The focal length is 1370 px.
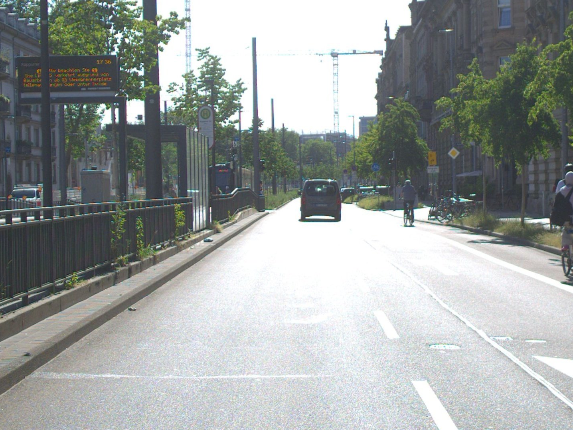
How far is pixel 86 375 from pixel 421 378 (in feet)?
8.80

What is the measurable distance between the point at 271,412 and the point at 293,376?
1.83 metres

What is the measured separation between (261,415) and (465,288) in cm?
1144

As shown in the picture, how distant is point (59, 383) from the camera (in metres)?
10.5

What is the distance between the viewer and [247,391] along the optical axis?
10236 mm

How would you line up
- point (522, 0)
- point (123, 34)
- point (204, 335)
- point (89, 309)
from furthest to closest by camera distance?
point (522, 0) → point (123, 34) → point (89, 309) → point (204, 335)

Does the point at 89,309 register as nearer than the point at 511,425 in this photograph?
No

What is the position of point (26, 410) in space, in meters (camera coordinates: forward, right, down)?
(9.26, -1.75, 1.31)

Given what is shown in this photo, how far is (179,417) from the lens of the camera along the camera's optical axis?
9.07 metres

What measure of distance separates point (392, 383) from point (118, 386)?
7.12 feet

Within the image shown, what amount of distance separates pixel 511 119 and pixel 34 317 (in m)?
31.5

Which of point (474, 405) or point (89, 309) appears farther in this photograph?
point (89, 309)

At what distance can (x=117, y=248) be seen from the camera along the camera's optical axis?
19148 millimetres

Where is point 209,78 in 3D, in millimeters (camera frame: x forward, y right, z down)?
(45390, -2568, -4498)

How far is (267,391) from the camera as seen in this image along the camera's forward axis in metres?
10.3

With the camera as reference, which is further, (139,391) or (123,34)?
(123,34)

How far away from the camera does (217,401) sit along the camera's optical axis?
988 cm

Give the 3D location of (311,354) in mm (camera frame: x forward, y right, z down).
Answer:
(12481, 230, 1264)

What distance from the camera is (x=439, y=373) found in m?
11.3

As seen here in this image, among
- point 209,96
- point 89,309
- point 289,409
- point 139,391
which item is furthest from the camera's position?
point 209,96

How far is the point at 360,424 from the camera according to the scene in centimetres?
898

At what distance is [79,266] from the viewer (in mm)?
16169

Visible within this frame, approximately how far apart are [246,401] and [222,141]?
33221 mm
